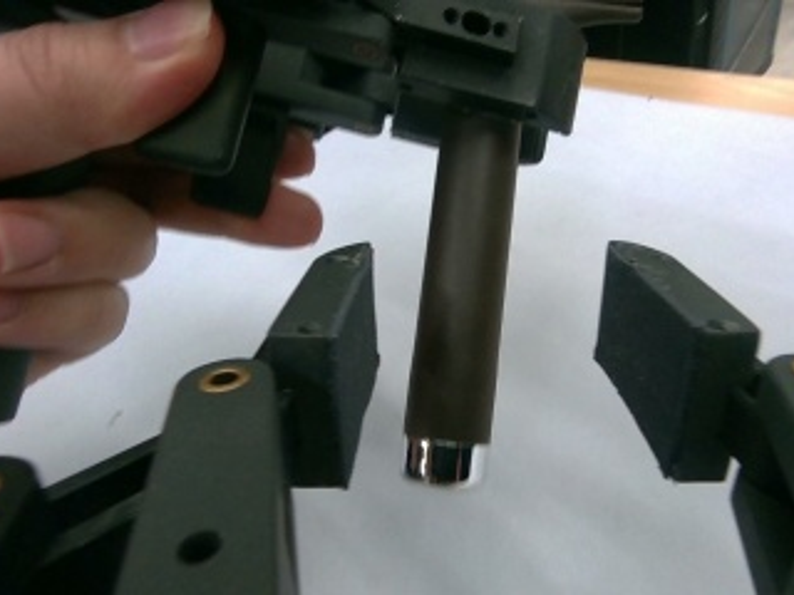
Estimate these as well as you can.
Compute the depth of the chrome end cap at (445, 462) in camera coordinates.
0.107 metres
